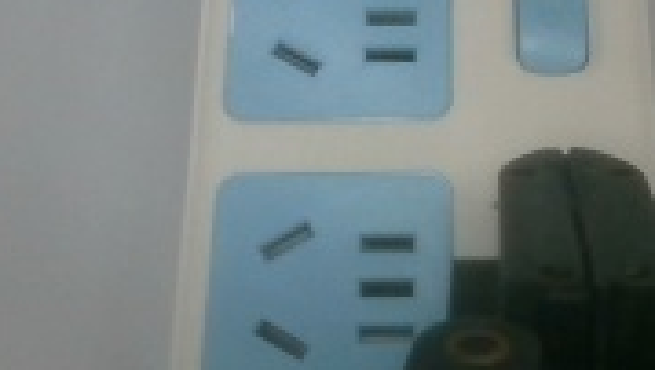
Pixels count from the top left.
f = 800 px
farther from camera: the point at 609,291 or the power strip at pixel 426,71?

the power strip at pixel 426,71

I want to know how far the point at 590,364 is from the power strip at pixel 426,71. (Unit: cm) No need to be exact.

6 cm

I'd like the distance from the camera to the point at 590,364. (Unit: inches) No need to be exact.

3 in

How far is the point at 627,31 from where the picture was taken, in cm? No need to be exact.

12 cm

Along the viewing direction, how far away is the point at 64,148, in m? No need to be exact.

0.16 m

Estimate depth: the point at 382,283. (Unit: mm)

115 mm

